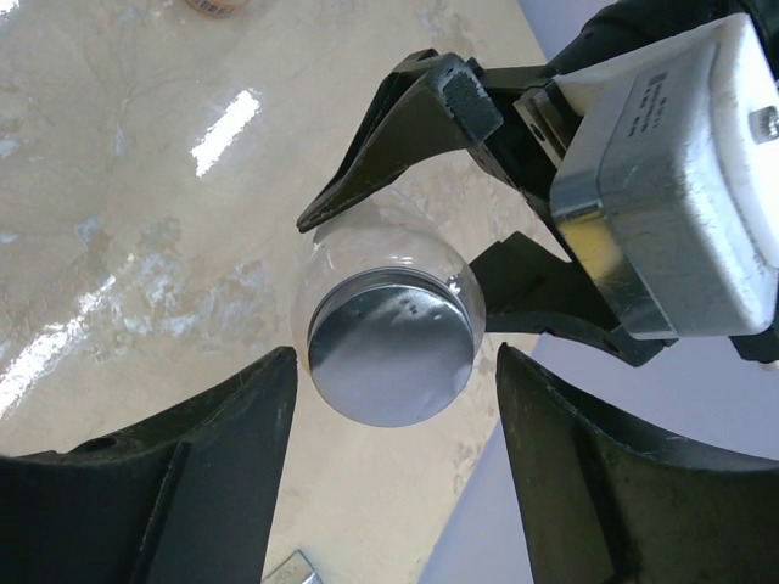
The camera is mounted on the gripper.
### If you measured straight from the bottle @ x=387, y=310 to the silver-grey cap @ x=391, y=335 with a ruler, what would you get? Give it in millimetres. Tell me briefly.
~8 mm

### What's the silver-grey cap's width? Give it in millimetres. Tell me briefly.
Around 52 mm, I'd say.

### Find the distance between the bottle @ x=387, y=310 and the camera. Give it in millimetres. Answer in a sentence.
I'd estimate 145 mm.

